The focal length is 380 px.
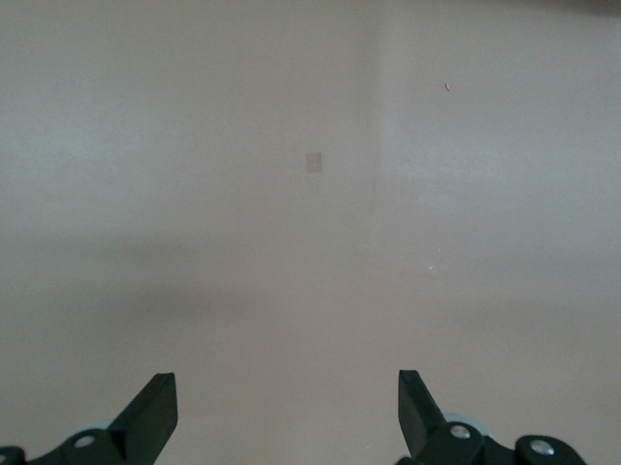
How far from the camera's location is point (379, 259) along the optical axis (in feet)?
1.913

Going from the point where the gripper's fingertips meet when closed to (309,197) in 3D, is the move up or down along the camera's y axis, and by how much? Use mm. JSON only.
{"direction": "up", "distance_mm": 122}

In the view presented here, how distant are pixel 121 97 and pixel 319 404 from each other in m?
0.558

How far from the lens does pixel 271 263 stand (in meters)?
0.577

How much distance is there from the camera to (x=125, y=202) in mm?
555

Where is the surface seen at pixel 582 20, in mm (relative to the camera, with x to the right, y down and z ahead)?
(395, -318, 549)

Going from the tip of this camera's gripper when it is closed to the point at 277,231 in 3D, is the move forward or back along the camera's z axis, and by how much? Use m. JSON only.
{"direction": "forward", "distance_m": 0.406}

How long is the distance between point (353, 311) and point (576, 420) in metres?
0.431

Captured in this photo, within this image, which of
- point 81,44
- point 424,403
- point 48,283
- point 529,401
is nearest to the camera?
point 424,403

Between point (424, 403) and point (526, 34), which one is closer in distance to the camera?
point (424, 403)

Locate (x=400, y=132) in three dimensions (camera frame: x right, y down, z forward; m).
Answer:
(0.129, -0.156, 0.560)

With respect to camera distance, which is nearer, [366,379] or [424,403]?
[424,403]

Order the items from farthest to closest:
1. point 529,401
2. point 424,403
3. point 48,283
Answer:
point 529,401 > point 48,283 > point 424,403

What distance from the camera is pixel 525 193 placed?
579 millimetres

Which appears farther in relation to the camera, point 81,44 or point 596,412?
point 596,412

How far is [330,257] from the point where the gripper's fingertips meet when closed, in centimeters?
41.8

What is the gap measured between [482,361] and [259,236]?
1.362ft

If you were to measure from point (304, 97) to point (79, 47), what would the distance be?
323 mm

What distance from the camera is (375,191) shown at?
569 millimetres

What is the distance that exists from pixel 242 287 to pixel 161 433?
17.54 inches

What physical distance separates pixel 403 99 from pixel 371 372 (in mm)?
428

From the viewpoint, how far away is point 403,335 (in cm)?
60.1

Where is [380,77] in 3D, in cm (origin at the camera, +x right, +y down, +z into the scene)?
(9.8, -23.4, 54.8)

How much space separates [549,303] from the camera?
0.604 meters

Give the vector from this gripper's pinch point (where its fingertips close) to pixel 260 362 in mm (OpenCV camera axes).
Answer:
(-74, 138, 432)

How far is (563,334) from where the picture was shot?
0.612 m

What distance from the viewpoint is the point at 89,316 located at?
574 millimetres
